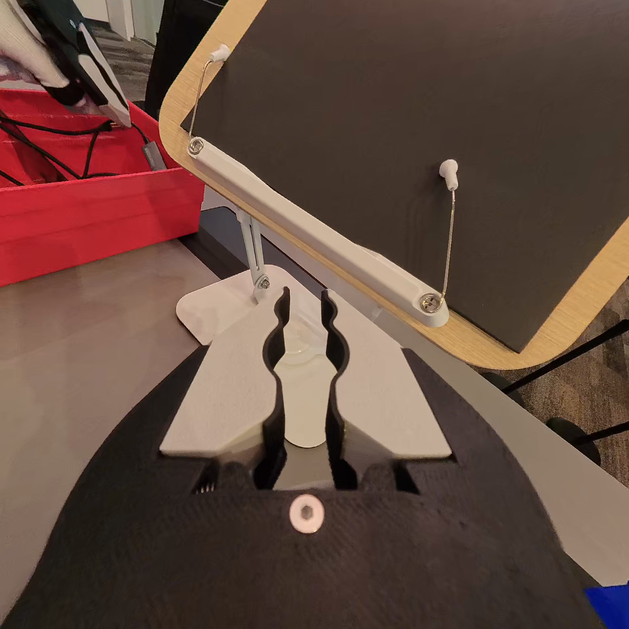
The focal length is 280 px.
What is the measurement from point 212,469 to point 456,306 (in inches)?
6.28

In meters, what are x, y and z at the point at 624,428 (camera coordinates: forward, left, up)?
(1.202, -1.287, -0.478)

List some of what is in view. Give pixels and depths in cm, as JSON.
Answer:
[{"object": "tilted board", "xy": [406, 113], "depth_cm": 19.3}]

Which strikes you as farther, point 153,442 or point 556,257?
point 556,257

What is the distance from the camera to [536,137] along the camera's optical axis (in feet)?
0.585

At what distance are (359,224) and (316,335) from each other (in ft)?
0.595

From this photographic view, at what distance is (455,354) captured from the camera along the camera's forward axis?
0.174 m

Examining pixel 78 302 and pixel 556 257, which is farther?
pixel 78 302

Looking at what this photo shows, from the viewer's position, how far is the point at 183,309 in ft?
1.034

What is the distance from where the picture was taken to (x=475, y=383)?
15.23 inches

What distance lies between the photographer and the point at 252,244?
29.0 centimetres

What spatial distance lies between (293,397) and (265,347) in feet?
0.678

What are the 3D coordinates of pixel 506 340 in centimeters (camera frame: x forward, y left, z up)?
(16.6, -11.0, -1.6)

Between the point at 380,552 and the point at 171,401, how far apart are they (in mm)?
58

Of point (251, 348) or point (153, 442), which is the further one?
point (251, 348)

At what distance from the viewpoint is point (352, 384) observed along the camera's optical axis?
81mm

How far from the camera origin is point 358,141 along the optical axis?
0.643ft

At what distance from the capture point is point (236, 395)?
0.247 feet
